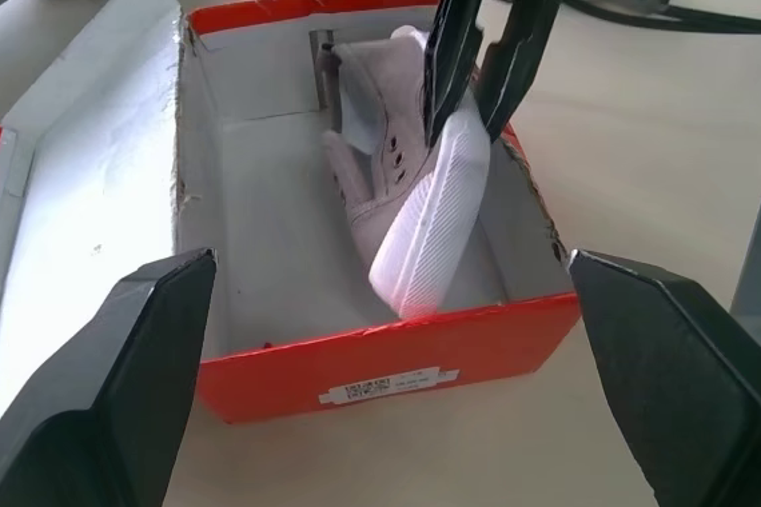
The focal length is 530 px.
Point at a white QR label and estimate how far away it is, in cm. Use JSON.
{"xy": [429, 376], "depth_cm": 21.5}
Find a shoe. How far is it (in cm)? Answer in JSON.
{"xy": [411, 196], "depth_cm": 19.6}
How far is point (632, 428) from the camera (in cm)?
8.0
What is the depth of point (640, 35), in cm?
35.9
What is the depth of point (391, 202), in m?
0.24
